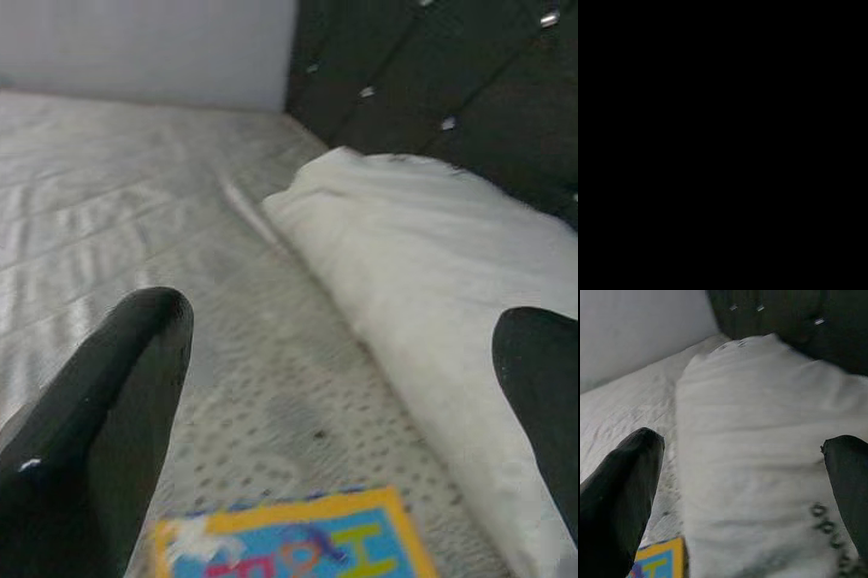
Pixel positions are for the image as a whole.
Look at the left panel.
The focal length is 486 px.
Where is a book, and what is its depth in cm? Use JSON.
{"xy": [296, 541], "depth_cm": 34.2}
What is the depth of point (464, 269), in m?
0.45
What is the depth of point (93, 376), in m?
0.07
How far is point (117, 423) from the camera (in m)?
0.07
